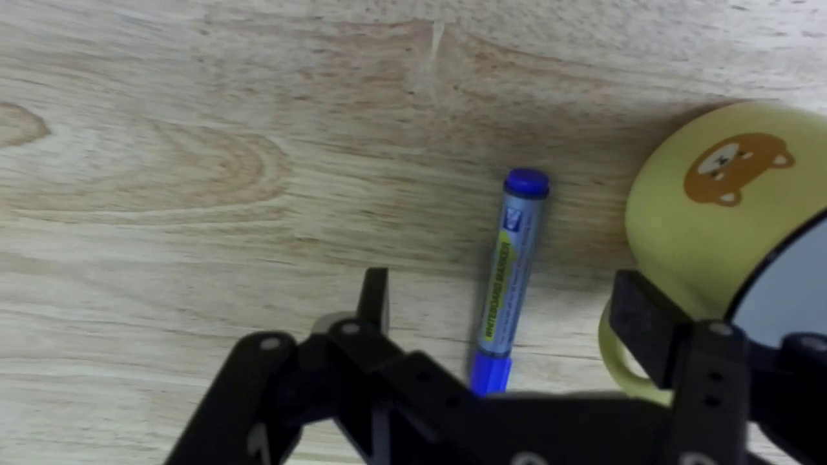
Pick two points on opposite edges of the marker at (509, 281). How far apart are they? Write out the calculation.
True size ~ 1.8 cm
Edges: (490, 278), (527, 285)
Size in pixels = sqrt((527 - 490)**2 + (285 - 278)**2) = 38 px
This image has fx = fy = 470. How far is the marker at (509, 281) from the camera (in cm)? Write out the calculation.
Depth = focal length * true size / size in pixels = 470 * 1.8 / 38 = 22.3 cm
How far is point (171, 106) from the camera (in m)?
0.186
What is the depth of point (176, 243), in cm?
21.7
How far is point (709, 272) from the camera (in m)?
0.144
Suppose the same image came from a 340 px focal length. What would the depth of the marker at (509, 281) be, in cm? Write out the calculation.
Depth = focal length * true size / size in pixels = 340 * 1.8 / 38 = 16.1 cm
